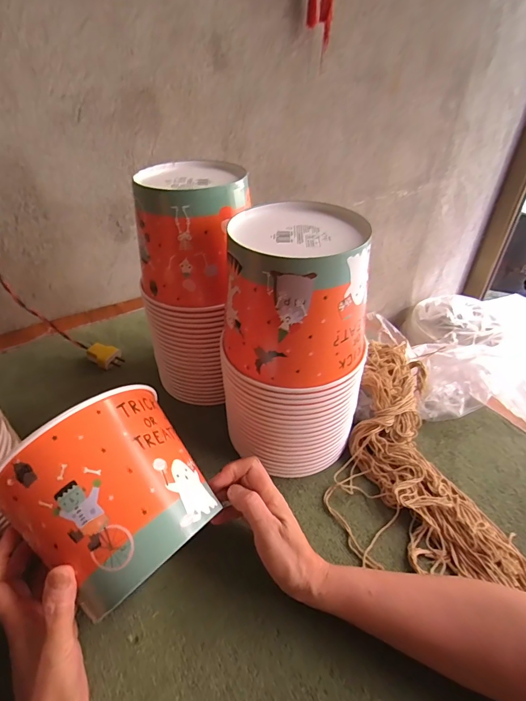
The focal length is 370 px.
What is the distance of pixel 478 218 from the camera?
1349 millimetres

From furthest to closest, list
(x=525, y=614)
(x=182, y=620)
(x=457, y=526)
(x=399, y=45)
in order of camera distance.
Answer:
(x=399, y=45)
(x=457, y=526)
(x=182, y=620)
(x=525, y=614)

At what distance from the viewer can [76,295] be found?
0.734 meters

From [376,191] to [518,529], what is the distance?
2.971 ft

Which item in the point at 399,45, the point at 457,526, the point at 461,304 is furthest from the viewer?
the point at 461,304

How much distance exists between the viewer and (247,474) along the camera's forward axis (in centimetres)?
36.7

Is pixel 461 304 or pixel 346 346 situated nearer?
pixel 346 346

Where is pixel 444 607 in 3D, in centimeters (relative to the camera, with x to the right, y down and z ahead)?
(14.8, 21.1, 30.6)

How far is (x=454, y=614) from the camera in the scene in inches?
11.83

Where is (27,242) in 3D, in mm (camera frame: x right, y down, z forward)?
(-402, -184, 639)

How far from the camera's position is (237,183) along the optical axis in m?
0.417

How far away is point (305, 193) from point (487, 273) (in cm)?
99.6

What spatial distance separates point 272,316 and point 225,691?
315 millimetres

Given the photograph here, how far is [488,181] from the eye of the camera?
4.120 ft

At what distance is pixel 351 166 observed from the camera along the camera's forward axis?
92.7cm

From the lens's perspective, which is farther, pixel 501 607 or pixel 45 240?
pixel 45 240

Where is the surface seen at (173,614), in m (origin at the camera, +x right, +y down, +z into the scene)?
(-0.084, 0.247, 0.350)

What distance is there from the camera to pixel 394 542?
0.398m

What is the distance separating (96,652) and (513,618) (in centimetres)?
34.9

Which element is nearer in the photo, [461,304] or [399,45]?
[399,45]

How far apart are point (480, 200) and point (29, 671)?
5.125ft

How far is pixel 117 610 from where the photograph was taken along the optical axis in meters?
0.348

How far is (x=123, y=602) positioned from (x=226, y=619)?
98mm
